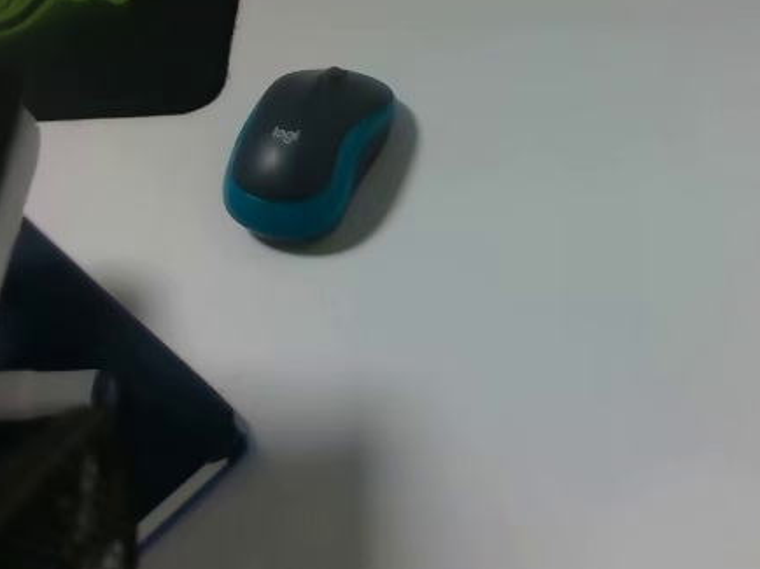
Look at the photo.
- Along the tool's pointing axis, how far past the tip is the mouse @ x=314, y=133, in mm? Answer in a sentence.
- Projected onto the approach axis, the distance from the fingertips to the mouse @ x=314, y=133 comes to 315mm.
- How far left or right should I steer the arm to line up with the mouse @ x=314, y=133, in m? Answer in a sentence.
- The side-to-side move that centers the gripper on the mouse @ x=314, y=133 is 0.078m to the left.
